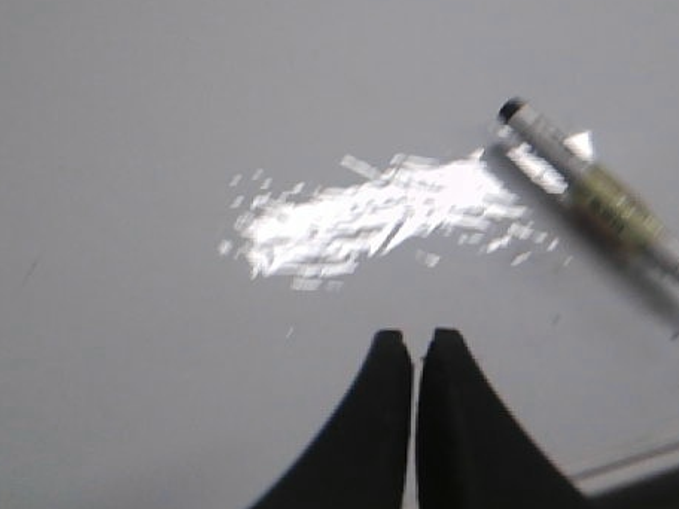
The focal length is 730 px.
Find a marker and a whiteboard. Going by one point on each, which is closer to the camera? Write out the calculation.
Marker: pixel (596, 195), depth ≈ 32.2 cm
Whiteboard: pixel (182, 29), depth ≈ 36.0 cm
Compare the depths: 32.2 < 36.0
Closer: marker
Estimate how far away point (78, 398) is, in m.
0.27
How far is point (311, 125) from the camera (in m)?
0.34
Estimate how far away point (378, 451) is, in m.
0.08
